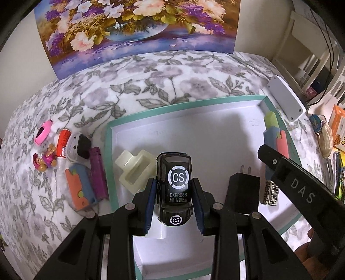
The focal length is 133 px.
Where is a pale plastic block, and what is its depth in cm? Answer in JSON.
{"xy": [135, 168], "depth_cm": 15.3}
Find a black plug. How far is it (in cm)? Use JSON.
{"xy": [244, 191], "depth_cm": 13.5}
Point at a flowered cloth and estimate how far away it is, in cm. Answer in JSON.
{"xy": [150, 84], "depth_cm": 23.9}
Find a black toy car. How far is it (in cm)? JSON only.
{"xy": [173, 189], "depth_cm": 10.0}
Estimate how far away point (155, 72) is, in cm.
25.5
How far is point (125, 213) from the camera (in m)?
0.068
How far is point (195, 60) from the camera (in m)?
0.275
